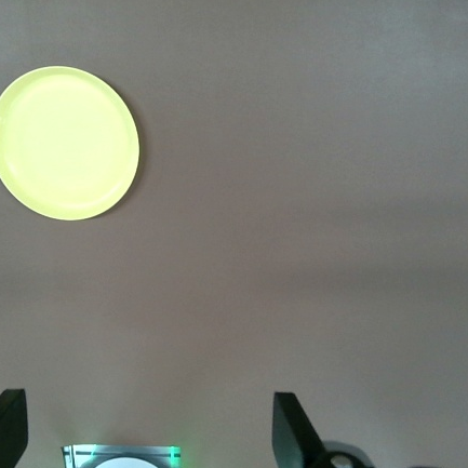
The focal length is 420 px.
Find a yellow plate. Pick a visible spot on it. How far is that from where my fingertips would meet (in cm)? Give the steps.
Where the fingertips would meet: pixel (154, 402), depth ≈ 16.4 cm
Yellow plate: pixel (64, 142), depth ≈ 52.7 cm
Ahead = object depth - fingertip depth = 52.7 - 16.4 = 36.3 cm
Right of the fingertips ≈ -13.8 cm
Down from the fingertips ≈ -19.6 cm
Distance = √(ahead² + right² + down²) = √(36.3² + (-13.8)² + (-19.6)²) = 43.5 cm
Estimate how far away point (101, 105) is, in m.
0.510
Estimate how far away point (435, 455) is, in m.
0.685
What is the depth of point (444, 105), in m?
0.505
